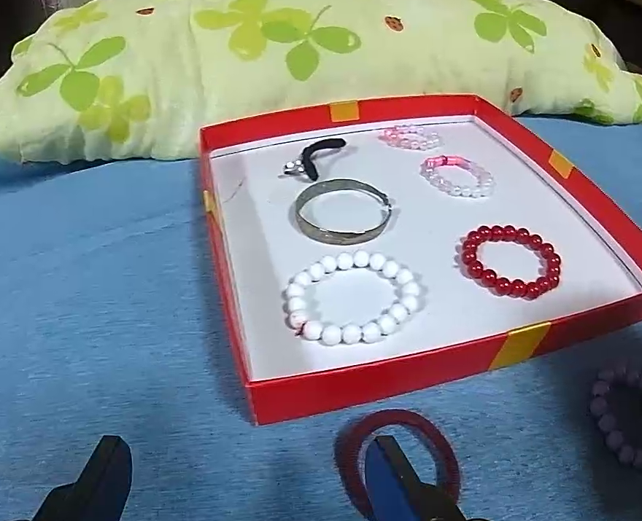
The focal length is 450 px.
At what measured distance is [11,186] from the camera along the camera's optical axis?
0.390 meters

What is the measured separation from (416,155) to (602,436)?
251 millimetres

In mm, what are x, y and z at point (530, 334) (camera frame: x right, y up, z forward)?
(97, -30, 187)

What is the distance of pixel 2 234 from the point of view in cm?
31.9

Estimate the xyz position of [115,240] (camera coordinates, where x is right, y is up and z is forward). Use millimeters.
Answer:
(-144, 18, 295)

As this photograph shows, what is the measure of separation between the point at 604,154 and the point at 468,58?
0.568 ft

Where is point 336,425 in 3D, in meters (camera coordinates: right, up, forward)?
(0.008, -0.070, 0.183)

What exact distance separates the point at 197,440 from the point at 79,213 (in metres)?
0.242

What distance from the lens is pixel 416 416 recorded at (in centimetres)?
17.9

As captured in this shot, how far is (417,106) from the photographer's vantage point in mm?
398

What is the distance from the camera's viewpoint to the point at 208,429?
7.16 inches

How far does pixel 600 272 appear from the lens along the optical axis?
25.3 centimetres

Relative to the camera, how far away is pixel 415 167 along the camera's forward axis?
1.113 feet

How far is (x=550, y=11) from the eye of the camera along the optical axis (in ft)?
1.446

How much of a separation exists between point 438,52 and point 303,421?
0.372 meters

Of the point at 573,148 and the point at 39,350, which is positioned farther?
the point at 573,148

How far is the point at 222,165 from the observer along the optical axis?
1.176 feet

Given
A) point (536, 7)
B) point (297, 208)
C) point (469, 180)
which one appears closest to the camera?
point (297, 208)

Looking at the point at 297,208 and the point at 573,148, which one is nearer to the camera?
the point at 297,208

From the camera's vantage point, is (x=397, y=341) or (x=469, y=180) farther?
(x=469, y=180)

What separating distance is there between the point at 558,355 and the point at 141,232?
277 mm

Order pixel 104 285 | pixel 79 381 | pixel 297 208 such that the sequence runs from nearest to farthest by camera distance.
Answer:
pixel 79 381, pixel 104 285, pixel 297 208

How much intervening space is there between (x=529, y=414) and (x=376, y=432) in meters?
0.074
